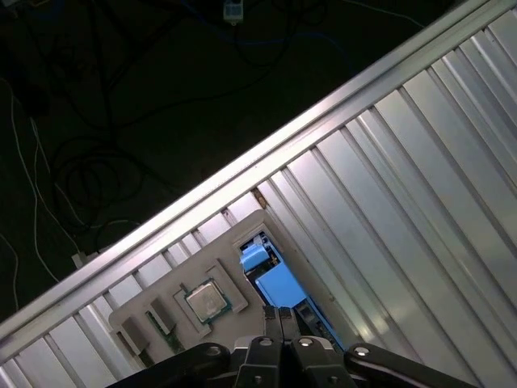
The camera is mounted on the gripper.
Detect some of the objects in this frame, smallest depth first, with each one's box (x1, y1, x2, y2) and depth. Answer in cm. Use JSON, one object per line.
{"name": "blue computer component", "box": [241, 233, 344, 350], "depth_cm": 19.5}
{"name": "silver CPU processor", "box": [185, 281, 229, 323], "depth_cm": 32.8}
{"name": "black cable", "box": [86, 0, 116, 141], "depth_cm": 96.5}
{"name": "black cable", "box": [86, 0, 137, 46], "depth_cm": 116.9}
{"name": "black cable", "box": [109, 8, 187, 91], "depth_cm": 117.2}
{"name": "black cable", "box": [20, 18, 107, 132], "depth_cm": 117.5}
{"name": "blue cable", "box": [181, 0, 354, 74], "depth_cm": 117.8}
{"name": "black cable", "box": [49, 136, 183, 234], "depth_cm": 117.9}

